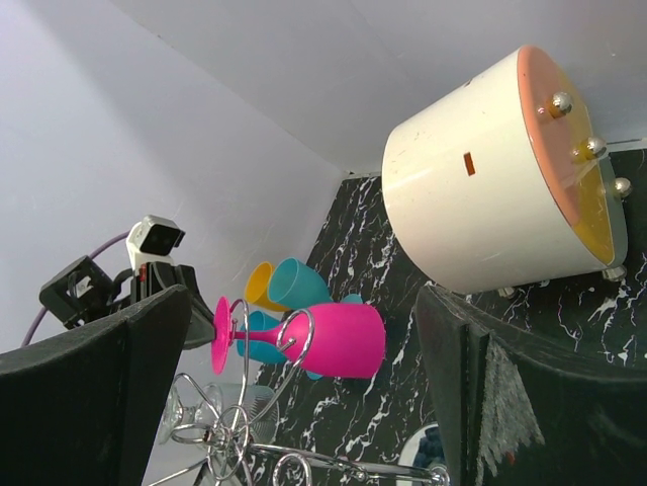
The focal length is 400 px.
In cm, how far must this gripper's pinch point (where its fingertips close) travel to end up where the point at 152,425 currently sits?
6.5

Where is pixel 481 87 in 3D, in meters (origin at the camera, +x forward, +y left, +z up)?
(0.388, -0.155, 0.156)

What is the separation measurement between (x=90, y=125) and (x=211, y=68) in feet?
0.87

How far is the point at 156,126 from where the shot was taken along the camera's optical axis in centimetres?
79.6

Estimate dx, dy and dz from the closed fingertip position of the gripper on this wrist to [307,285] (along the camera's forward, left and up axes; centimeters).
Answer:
(52.5, 2.0, -4.8)

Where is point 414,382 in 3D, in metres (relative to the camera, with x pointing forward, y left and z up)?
(0.595, -0.136, -0.203)

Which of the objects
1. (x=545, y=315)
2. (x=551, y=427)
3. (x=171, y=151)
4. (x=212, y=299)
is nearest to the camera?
(x=551, y=427)

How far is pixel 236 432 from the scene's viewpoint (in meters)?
0.32

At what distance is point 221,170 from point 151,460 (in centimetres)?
64.2

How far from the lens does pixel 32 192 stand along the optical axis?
0.70m

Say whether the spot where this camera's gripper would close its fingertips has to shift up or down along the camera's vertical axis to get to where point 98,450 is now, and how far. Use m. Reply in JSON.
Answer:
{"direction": "down", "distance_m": 0.027}

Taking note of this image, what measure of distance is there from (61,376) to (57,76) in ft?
2.71

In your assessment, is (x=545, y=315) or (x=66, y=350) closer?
(x=66, y=350)

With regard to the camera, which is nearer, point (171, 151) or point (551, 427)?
point (551, 427)

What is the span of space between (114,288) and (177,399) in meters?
0.18

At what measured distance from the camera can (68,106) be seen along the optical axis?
71.3cm

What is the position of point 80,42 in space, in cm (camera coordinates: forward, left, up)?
(71.6, 44.4, 37.2)

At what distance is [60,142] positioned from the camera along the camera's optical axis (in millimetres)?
711

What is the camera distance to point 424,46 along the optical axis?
548 millimetres

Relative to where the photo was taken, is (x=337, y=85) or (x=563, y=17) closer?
(x=563, y=17)

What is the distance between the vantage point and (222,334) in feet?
1.28

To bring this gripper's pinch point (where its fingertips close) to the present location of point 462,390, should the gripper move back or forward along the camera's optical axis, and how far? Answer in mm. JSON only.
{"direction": "back", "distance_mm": 46}

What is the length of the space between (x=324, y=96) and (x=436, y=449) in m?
0.62

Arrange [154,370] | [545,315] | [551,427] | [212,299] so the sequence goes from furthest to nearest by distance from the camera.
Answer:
1. [212,299]
2. [545,315]
3. [154,370]
4. [551,427]

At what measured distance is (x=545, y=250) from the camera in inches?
14.53

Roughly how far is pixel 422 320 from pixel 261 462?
766 mm

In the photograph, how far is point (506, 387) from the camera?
8.0cm
